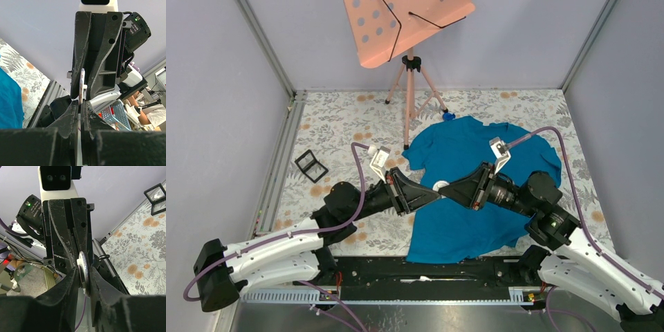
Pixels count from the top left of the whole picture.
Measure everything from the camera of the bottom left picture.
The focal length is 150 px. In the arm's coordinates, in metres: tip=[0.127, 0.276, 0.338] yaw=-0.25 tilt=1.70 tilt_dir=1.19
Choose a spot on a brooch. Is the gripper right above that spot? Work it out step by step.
Brooch: pixel (83, 266)
Going straight down, the gripper lands at: (83, 269)
Offset right in the image ~ 0.005 m
Offset up in the image ~ -0.005 m
Image right, in the arm's axes = (cos(yaw), sin(yaw)) = (cos(-0.25), sin(-0.25)) = (0.969, -0.247)
Image up, in the arm's axes = (-sin(yaw), cos(yaw)) = (0.247, 0.969)
Move = offset right * image right + offset up * image up = 0.005 * (0.969, -0.247) + (-0.005) * (0.247, 0.969) = (0.004, -0.006) m
New position = tip + move = (0.127, 0.276) + (0.004, -0.006) = (0.131, 0.270) m
Length of the move = sqrt(0.004**2 + (-0.006)**2) = 0.007 m
Lined up (within 0.02 m)? 0.007 < 0.02, so yes
